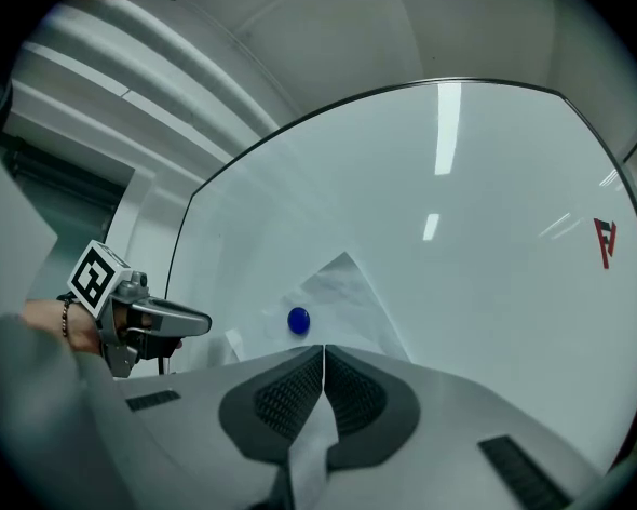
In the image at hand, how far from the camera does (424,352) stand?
10.9 cm

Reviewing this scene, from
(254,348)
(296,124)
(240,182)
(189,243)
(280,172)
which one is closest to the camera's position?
(254,348)

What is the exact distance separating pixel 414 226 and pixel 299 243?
0.440 ft

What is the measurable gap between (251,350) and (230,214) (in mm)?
278

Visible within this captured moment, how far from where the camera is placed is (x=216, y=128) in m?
0.564

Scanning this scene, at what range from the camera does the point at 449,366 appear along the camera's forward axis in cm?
9.5

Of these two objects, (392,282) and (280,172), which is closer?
(392,282)

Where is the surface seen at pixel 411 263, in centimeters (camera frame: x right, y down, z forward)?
(8.5, 0.7, 13.7)

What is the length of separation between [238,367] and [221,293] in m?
0.251

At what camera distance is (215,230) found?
1.155ft

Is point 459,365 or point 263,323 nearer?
point 459,365

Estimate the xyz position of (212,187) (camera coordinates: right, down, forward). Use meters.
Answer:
(-0.353, -0.227, 0.471)

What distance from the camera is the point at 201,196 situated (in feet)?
1.696

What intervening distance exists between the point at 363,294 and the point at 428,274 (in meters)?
0.062

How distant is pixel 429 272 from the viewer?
0.127 meters

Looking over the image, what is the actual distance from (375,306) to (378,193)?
0.122 meters

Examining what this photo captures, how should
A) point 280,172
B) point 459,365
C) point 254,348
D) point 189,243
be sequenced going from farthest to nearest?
point 189,243 → point 280,172 → point 254,348 → point 459,365

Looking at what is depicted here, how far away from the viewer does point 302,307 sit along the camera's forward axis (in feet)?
0.587

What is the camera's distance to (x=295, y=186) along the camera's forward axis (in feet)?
0.808

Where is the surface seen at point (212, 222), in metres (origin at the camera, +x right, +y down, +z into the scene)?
(-0.275, -0.087, 0.379)

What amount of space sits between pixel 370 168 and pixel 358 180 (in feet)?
0.078

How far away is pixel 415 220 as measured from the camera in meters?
0.145
